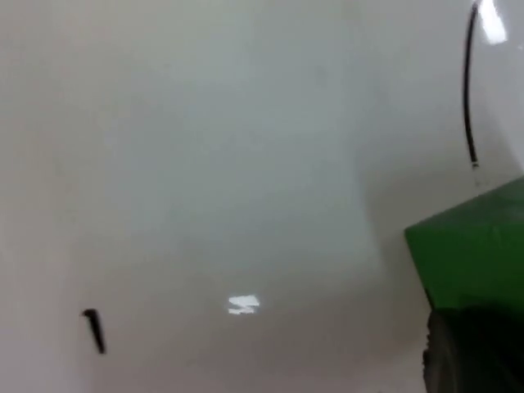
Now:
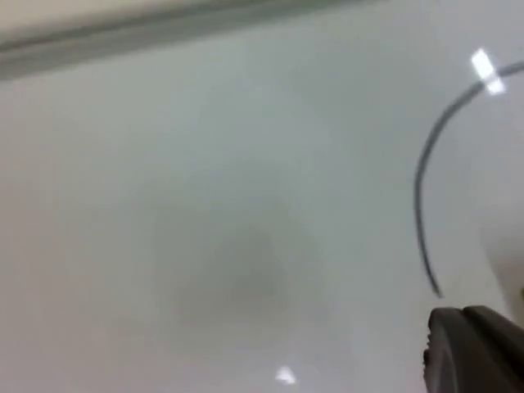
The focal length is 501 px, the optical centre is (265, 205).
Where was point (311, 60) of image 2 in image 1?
out of view
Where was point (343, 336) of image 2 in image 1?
[337, 199]
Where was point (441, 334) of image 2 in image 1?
on the gripper
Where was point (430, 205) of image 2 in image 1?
[473, 43]
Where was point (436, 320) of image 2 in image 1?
on the gripper
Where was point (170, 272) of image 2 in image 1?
[95, 68]
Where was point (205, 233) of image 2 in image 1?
[153, 21]
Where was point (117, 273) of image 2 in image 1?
[10, 54]
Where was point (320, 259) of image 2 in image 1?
[318, 90]
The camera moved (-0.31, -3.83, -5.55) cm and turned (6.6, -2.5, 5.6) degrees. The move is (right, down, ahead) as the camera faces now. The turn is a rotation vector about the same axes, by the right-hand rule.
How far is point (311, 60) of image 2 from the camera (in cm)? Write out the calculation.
In image 1: out of view, so can't triangulate
Depth ≈ 20.9 cm
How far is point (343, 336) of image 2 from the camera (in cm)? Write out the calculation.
In image 1: (337, 199)
Lens distortion: small
Without the rotation = (337, 199) rotated by (-6.6, 2.5, -5.6) degrees = (362, 249)
Parallax in y = 249 − 336 = -87 px
Pixels from centre = 249 − 205 = 44 px
Depth = (focal length × move down − pixels from centre × move ahead) ÷ parallax = (501 × (-3.83) − 44 × (-5.55)) ÷ (-87) = (-1918.83 − (-244.2)) ÷ (-87) = -1674.63 ÷ (-87) = 19.2 cm
